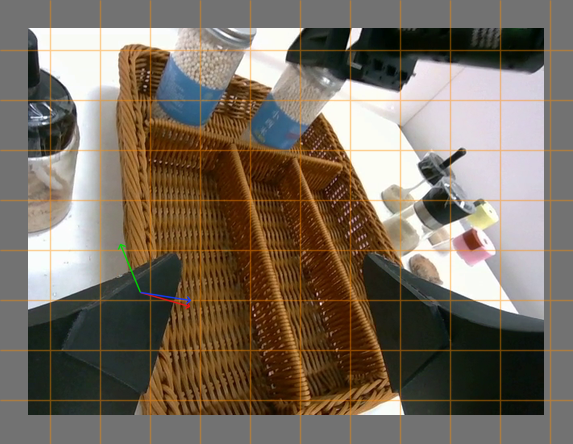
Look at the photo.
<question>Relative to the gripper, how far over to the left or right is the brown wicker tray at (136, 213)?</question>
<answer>Left by 9.8 cm.</answer>
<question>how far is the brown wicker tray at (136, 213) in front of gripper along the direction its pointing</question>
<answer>Roughly 6.6 cm.</answer>
